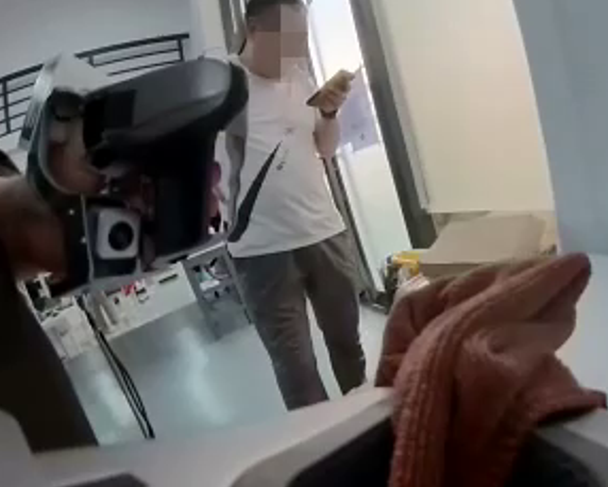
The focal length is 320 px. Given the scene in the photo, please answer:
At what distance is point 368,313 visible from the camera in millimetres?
2247

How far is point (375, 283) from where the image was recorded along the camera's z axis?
2242 mm

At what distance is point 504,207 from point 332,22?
1.478 metres

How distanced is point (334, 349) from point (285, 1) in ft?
3.886

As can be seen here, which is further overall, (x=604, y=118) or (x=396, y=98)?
(x=396, y=98)

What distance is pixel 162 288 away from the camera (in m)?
5.247

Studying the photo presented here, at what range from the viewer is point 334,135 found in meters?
1.088

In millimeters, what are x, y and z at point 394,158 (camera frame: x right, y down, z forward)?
(419, -418, 1493)

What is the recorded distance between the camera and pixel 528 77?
31.59 inches

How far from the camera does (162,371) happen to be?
10.586 feet

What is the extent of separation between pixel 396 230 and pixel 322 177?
2.827ft

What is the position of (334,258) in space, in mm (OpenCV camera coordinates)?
(99, 50, 1085)

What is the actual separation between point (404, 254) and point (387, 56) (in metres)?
0.967

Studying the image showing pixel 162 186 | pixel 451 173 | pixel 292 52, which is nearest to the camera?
pixel 162 186

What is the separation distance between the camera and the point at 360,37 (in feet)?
4.624

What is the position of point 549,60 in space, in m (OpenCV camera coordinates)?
(0.488, -0.408, 0.483)

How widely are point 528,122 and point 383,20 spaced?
909mm

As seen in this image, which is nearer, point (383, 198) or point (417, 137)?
point (417, 137)

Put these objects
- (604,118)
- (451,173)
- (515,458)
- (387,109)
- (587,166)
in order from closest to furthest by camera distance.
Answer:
(515,458), (604,118), (587,166), (451,173), (387,109)

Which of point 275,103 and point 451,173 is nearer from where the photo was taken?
point 275,103

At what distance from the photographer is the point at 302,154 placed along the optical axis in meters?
1.021

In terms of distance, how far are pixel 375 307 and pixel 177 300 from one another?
3640 mm

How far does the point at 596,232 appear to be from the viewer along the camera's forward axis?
50.5 cm
